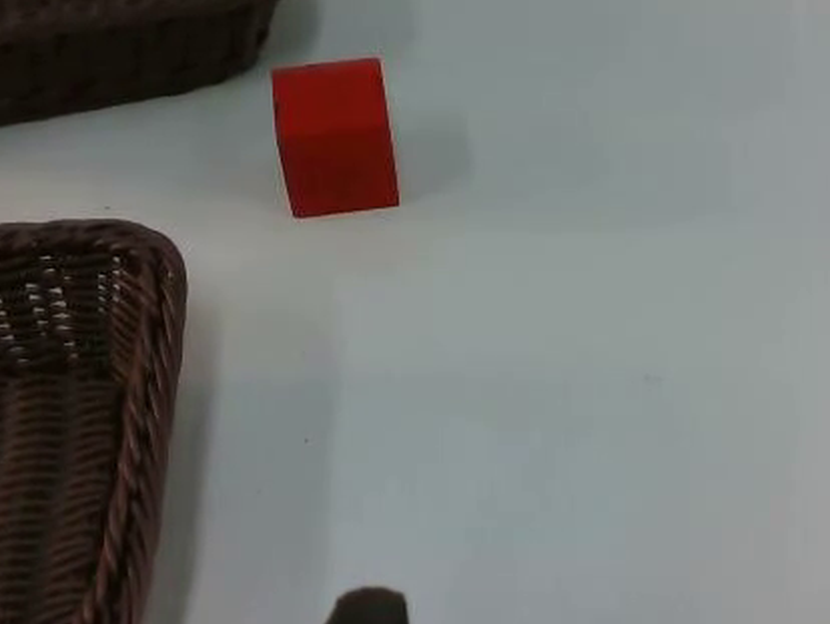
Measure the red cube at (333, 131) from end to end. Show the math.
Actual size ≈ 6.5 cm
Opposite edges: (325, 65), (344, 210)
Apparent size = √((344 − 325)² + (210 − 65)²) = 146 px
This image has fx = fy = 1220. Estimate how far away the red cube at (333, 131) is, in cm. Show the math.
Distance = focal length × actual size / apparent size = 1220 × 6.5 / 146 = 54.3 cm
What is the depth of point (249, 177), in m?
0.578
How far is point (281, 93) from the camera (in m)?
0.541
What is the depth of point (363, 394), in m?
0.491
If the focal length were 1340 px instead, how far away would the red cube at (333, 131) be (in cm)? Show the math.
Distance = focal length × actual size / apparent size = 1340 × 6.5 / 146 = 59.7 cm
